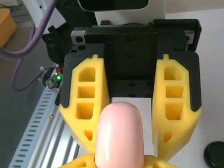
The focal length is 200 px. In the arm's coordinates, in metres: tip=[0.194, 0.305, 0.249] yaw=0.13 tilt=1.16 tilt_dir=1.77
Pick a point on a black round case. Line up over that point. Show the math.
Black round case: at (221, 156)
Going straight down, the gripper lands at: (121, 166)
Offset right in the image ≈ 0.116 m
Offset up in the image ≈ 0.084 m
Image right, in the arm's axes = (cos(yaw), sin(yaw)) = (cos(0.13), sin(0.13)) = (0.992, 0.130)
Image up, in the arm's axes = (-sin(yaw), cos(yaw)) = (-0.130, 0.992)
Move = offset right × image right + offset up × image up = 0.116 × (0.992, 0.130) + 0.084 × (-0.130, 0.992) = (0.104, 0.098) m
Target = tip + move = (0.194, 0.305) + (0.104, 0.098) = (0.298, 0.403) m
Length of the move = √(0.104² + 0.098²) = 0.143 m
Lined up already (within 0.02 m)? 0.143 ≥ 0.02, so no
